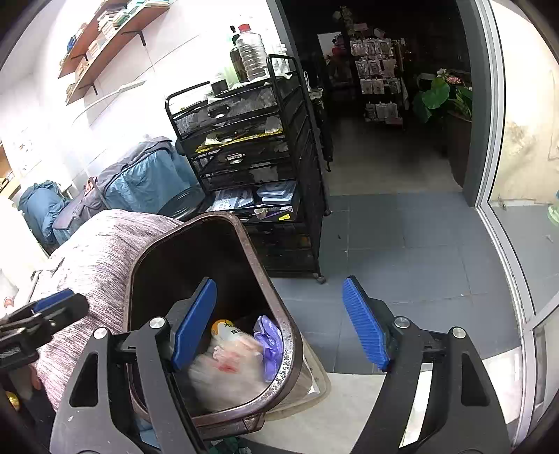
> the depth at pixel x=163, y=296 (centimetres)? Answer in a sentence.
Pixel x=163, y=296 appears at a camera distance of 33.4 centimetres.
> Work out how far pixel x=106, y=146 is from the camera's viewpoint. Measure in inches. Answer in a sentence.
The depth of pixel x=106, y=146 is 51.2 inches.
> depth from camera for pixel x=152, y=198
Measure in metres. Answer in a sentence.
Looking through the camera, pixel x=152, y=198 is about 0.919 metres away.
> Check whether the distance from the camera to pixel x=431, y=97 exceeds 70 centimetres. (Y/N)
Y
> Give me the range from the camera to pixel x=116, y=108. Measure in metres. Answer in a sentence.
The distance between the lens and pixel x=116, y=108 is 1.036 metres.
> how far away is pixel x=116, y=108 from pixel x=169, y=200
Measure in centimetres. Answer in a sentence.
The distance separating pixel x=169, y=200 and pixel x=116, y=108 is roughly 95.3 centimetres.
